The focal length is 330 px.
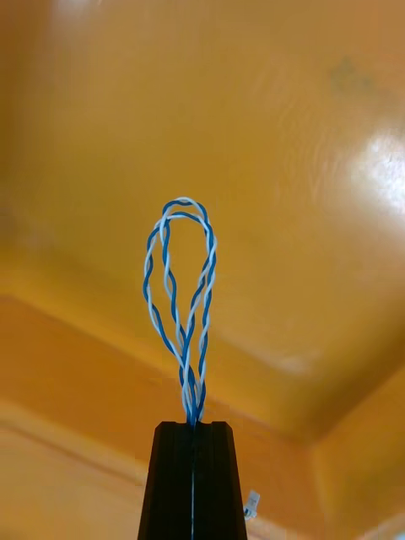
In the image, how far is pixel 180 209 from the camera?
0.607 ft

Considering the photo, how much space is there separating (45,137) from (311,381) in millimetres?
222

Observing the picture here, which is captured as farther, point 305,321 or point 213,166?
point 305,321

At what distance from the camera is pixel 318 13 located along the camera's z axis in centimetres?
14.4

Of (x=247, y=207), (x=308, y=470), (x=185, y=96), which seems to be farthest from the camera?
(x=308, y=470)

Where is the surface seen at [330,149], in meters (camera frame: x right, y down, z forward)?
(0.068, -0.060, 0.166)

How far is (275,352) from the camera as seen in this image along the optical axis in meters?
0.22

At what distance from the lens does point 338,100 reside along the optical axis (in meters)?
0.16

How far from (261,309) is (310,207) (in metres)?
0.07

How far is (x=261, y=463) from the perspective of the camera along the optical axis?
0.737 ft

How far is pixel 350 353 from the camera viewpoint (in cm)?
21.5

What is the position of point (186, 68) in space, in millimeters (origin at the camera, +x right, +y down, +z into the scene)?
(-4, -95, 156)

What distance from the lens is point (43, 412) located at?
172mm

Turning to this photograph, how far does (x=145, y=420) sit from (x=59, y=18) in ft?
0.71

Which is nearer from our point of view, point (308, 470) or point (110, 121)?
point (110, 121)

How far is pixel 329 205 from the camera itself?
177mm

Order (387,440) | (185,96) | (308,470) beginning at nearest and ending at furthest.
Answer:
(185,96) < (387,440) < (308,470)

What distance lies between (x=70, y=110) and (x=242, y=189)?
0.10 meters

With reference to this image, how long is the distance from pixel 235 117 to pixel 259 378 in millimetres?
165

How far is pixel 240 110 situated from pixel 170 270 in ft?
0.31

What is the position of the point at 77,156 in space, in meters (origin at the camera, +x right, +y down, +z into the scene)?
(-0.063, -0.060, 0.176)

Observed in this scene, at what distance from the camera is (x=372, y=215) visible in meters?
0.18

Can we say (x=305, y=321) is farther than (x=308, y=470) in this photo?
No
